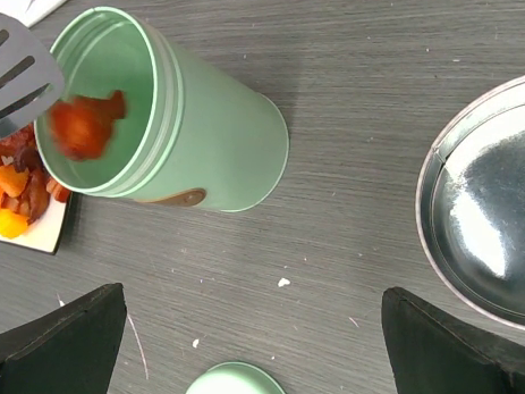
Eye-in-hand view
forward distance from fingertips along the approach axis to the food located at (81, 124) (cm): 12.5
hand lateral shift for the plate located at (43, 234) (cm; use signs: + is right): -23.4
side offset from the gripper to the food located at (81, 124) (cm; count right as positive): -9.6
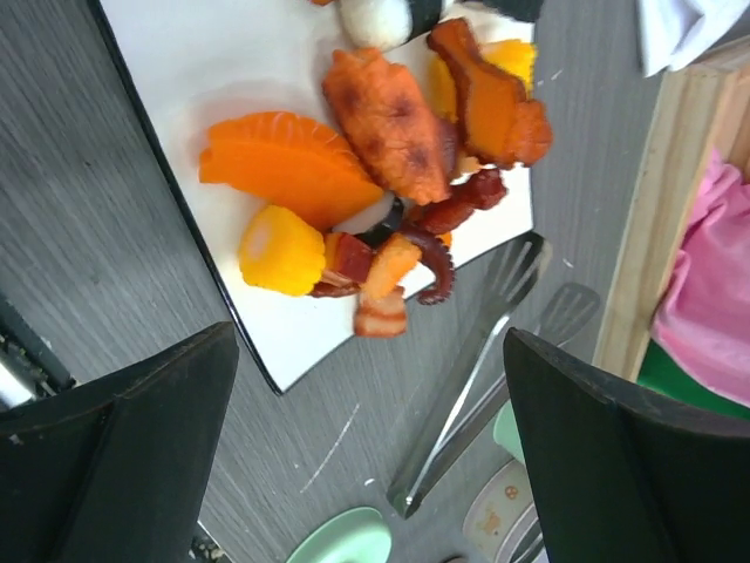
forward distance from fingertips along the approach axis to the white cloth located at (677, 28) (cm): 29.0
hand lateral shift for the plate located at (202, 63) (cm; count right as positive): -6.3
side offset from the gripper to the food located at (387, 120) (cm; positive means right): 0.7
